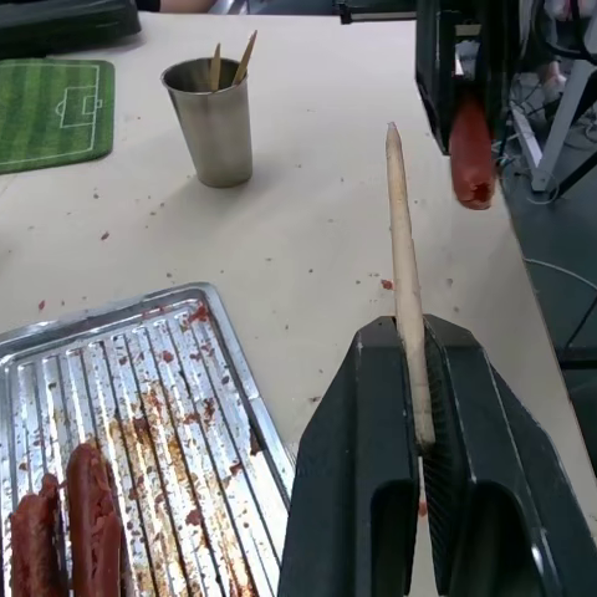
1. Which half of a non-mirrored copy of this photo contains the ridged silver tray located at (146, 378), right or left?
Left.
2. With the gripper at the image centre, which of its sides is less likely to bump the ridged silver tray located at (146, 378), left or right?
Right.
